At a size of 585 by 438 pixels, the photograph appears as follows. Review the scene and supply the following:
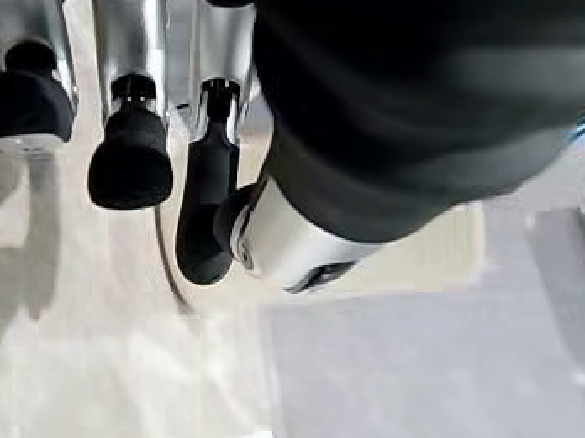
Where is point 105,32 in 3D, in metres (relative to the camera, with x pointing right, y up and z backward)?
(-0.045, 0.044, -0.119)

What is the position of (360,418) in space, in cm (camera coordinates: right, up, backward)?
(6.0, -18.6, -50.1)

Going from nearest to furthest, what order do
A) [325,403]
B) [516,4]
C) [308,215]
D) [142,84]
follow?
[516,4] < [308,215] < [142,84] < [325,403]

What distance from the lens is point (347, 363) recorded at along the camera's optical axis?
1.699 feet

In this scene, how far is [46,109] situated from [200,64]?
0.145 ft

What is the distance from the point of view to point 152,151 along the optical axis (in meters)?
0.122

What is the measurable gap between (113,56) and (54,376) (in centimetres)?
8.3

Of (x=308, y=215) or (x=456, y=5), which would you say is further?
(x=308, y=215)

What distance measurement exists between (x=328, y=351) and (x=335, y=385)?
0.103 feet

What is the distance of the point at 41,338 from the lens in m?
0.123

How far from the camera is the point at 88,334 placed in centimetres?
14.6

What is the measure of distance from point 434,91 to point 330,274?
1.98 inches

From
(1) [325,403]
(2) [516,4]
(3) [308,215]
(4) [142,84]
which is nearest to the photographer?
(2) [516,4]

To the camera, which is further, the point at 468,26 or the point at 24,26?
the point at 24,26

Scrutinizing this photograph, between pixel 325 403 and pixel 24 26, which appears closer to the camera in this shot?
pixel 24 26

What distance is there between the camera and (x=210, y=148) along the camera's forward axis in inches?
5.53

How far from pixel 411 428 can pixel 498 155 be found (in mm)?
480

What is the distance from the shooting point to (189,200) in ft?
0.453

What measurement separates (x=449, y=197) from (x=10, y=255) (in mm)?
98

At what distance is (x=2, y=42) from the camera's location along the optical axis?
0.110m

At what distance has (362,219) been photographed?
0.080 m

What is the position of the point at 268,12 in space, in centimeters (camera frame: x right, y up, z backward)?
(-0.3, 2.5, -6.3)

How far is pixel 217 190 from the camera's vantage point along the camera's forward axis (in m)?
0.138
